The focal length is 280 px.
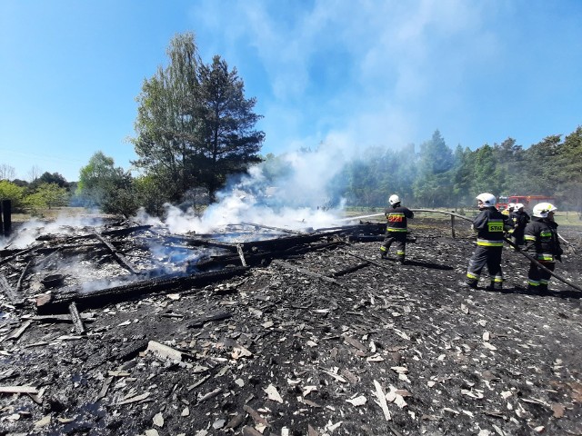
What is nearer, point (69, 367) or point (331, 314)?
point (69, 367)

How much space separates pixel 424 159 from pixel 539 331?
129ft

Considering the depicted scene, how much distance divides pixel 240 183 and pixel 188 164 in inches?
153

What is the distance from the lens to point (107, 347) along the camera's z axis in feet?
12.2

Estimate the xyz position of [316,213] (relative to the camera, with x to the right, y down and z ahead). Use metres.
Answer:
(1.75, -0.28, 18.72)

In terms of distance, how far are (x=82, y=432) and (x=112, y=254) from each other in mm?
6582

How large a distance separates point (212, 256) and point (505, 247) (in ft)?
35.9

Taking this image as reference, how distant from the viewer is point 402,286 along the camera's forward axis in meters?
6.17

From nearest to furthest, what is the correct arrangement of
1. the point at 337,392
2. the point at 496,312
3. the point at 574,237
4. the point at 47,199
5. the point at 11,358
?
the point at 337,392, the point at 11,358, the point at 496,312, the point at 574,237, the point at 47,199

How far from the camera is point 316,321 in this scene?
14.7 feet

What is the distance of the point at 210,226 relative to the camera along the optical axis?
44.6 ft

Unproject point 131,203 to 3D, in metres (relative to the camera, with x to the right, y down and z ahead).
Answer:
(-11.16, -1.05, 19.39)

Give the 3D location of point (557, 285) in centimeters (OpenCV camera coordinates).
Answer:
(629, 160, 653)

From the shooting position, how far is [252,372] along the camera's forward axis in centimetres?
323

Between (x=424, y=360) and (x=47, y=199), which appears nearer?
(x=424, y=360)

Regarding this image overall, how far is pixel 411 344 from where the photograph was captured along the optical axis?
3879 millimetres

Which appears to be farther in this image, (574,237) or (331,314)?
(574,237)

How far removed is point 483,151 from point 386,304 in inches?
1770

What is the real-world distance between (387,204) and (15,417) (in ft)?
148

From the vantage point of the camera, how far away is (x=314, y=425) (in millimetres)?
2539

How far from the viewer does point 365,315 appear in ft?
15.5

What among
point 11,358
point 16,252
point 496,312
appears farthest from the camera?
point 16,252

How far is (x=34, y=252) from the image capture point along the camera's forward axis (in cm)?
806
